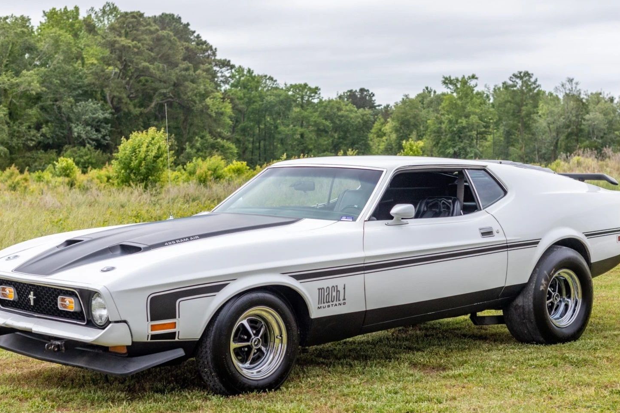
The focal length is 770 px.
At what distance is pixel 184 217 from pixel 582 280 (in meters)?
3.50

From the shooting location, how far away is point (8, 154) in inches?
2473

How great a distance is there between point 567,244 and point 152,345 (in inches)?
157

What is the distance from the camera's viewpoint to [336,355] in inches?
239

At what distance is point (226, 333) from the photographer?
4.55 meters

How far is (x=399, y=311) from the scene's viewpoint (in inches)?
216

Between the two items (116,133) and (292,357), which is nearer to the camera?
(292,357)

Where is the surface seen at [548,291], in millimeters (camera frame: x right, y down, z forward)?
(2035, 726, 6559)

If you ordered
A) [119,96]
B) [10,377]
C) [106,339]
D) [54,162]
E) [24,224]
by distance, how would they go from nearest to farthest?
[106,339], [10,377], [24,224], [54,162], [119,96]

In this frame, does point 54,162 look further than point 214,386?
Yes

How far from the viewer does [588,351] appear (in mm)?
6155

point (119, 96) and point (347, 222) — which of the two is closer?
point (347, 222)

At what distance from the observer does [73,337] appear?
436cm

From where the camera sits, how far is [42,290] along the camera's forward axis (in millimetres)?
4641

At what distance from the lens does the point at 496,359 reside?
19.4 feet

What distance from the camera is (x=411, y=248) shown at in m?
5.50

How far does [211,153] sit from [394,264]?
66719mm

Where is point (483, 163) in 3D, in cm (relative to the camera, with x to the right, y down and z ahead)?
(148, -36, 657)

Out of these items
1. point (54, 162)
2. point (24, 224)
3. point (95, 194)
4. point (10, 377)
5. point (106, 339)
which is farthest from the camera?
point (54, 162)

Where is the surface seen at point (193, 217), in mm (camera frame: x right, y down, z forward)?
(-893, 81, 5862)

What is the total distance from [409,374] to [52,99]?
67.9 meters

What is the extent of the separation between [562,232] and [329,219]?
2.33 meters

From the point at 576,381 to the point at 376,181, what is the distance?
195 cm
